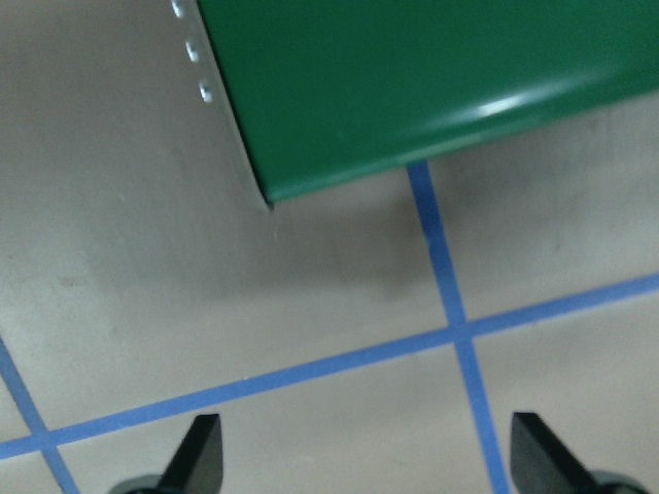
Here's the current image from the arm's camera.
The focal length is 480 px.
If you stretched a string from the spot at [227, 230] straight to the spot at [381, 455], how long would it be, in centimeters? Digits only. 15.2
How far are the spot at [26, 64] and the spot at [481, 268] from each other, in centimeters? Digits only. 23.8
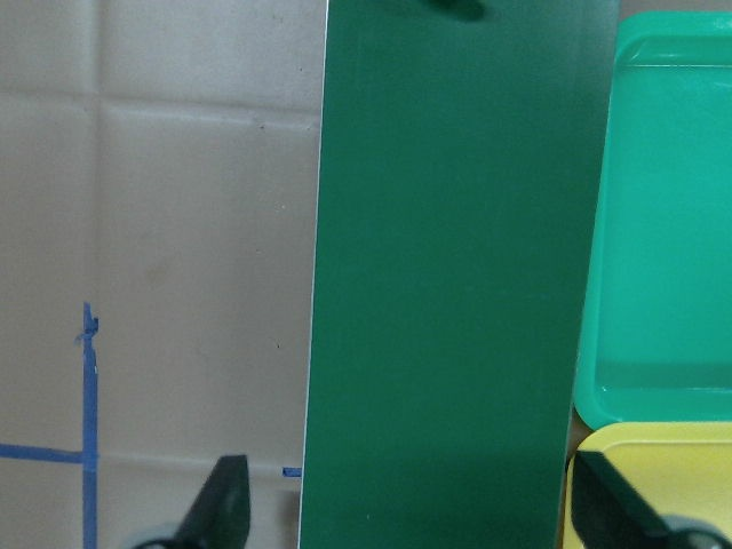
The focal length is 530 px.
If you stretched a string from the spot at [381, 119] straight to the spot at [124, 396], how long would it be, in centimeters? Digits only. 26.2
How far are the spot at [626, 389] and the spot at [637, 427] from each other, in centimeters? Digits only. 3.2
